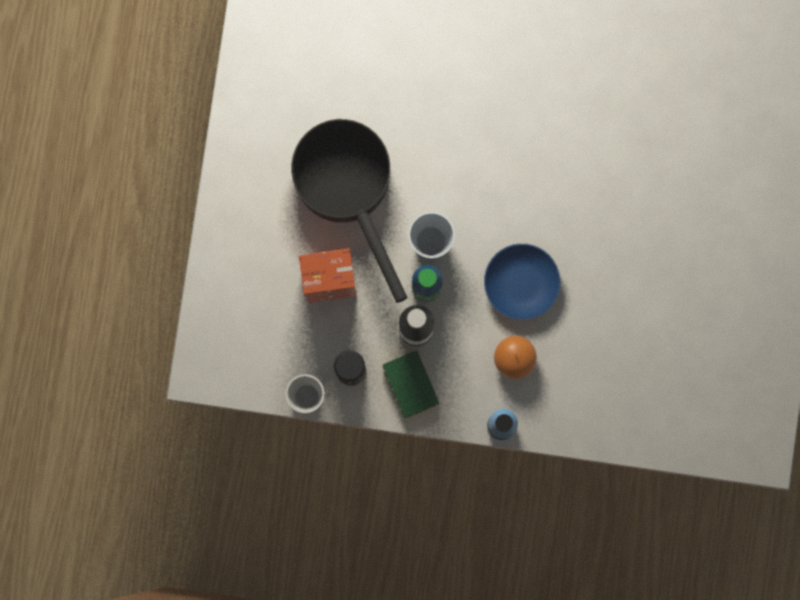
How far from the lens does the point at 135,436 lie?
16.802 feet

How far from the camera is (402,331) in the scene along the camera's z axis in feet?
14.251

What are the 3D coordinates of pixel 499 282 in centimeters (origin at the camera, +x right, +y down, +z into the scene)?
(17.2, -3.0, 448.9)

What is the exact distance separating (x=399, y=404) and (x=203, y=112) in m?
0.995

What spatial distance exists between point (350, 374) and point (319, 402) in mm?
87

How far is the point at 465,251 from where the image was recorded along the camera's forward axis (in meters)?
4.500

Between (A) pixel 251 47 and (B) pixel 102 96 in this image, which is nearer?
(A) pixel 251 47

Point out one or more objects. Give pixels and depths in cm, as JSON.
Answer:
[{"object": "bottle", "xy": [416, 325], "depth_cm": 425.7}]

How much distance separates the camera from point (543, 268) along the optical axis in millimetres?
4488

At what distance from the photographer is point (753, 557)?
5.097 m

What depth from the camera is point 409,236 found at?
172.95 inches

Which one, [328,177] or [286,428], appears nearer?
[328,177]

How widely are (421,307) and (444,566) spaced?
913 millimetres

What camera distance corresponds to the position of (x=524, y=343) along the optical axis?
442.6cm

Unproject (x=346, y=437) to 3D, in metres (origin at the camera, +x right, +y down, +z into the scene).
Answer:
(-0.105, 0.271, 5.120)

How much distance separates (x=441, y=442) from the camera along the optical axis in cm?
511.9

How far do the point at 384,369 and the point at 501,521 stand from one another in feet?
2.486
